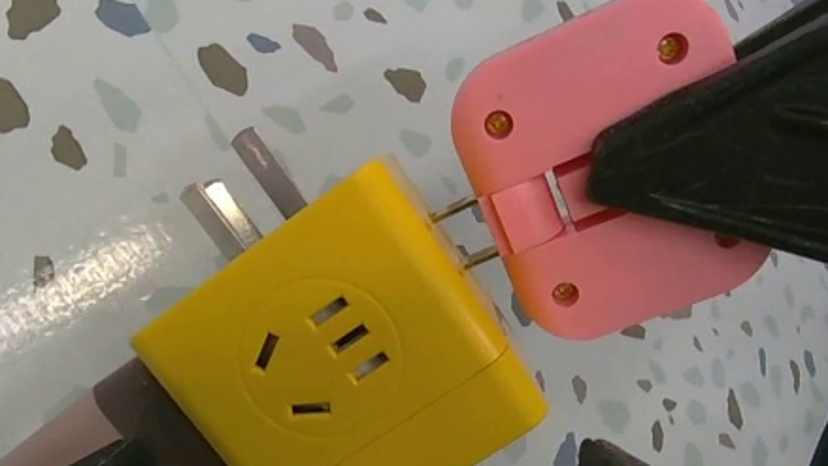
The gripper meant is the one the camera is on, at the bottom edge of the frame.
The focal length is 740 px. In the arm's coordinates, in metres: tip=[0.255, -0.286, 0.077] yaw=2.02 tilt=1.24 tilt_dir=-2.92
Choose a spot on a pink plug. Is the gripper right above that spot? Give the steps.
Pink plug: pixel (561, 106)
Spot straight below the gripper: (361, 455)
Offset right in the image: about 0.018 m
Offset up in the image: about 0.065 m
Image right, in the arm's axes = (cos(yaw), sin(yaw)) = (cos(2.02), sin(2.02)) = (-0.434, 0.901)
Image up, in the arm's axes = (-sin(yaw), cos(yaw)) = (-0.901, -0.434)
Move = offset right * image right + offset up * image up = 0.018 * (-0.434, 0.901) + 0.065 * (-0.901, -0.434) = (-0.066, -0.012) m
Target = tip + move = (0.255, -0.286) + (-0.066, -0.012) = (0.189, -0.298) m
Length of the move = sqrt((-0.066)^2 + (-0.012)^2) = 0.067 m
Lined up (within 0.02 m)? 0.067 >= 0.02, so no
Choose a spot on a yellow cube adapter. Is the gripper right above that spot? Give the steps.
Yellow cube adapter: pixel (334, 378)
Spot straight below the gripper: (361, 455)
Offset right in the image: about -0.015 m
Offset up in the image: about 0.011 m
Image right, in the arm's axes = (cos(yaw), sin(yaw)) = (cos(2.02), sin(2.02)) = (-0.434, 0.901)
Image up, in the arm's axes = (-sin(yaw), cos(yaw)) = (-0.901, -0.434)
Move = offset right * image right + offset up * image up = -0.015 * (-0.434, 0.901) + 0.011 * (-0.901, -0.434) = (-0.003, -0.018) m
Target = tip + move = (0.255, -0.286) + (-0.003, -0.018) = (0.252, -0.304) m
Length of the move = sqrt((-0.003)^2 + (-0.018)^2) = 0.018 m
Lined up (within 0.02 m)? 0.018 < 0.02, so yes
